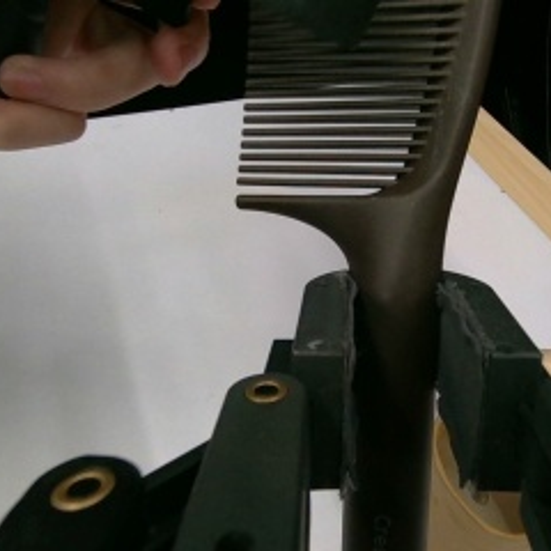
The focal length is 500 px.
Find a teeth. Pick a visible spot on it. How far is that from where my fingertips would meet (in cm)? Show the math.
Where the fingertips would meet: pixel (383, 304), depth ~ 11.2 cm
Teeth: pixel (343, 104), depth ~ 8.5 cm
Ahead = object depth - fingertip depth = 8.5 - 11.2 = -2.7 cm
Right of the fingertips ~ -0.9 cm
Down from the fingertips ~ -3.6 cm
Distance = sqrt(ahead**2 + right**2 + down**2) = sqrt((-2.7)**2 + (-0.9)**2 + (-3.6)**2) = 4.6 cm
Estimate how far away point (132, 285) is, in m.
0.339
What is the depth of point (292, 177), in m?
0.087
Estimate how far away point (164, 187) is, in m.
0.406
